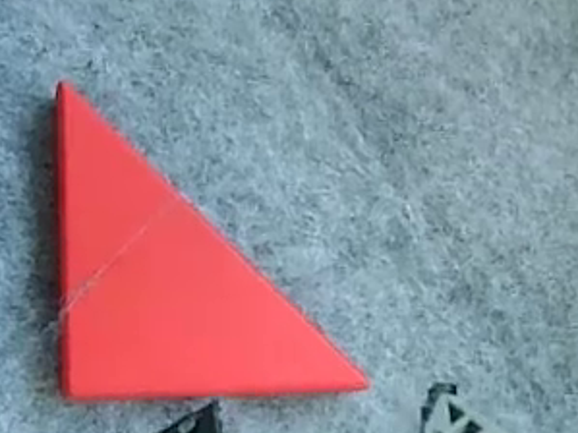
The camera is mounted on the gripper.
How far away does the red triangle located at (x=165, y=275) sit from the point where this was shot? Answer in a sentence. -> That's 188 millimeters.
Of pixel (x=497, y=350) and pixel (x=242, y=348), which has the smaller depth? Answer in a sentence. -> Pixel (x=242, y=348) is in front.
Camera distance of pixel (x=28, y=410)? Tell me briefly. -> Looks like 175 millimeters.
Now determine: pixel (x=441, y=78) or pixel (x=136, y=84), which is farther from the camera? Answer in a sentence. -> I'd go with pixel (x=441, y=78).
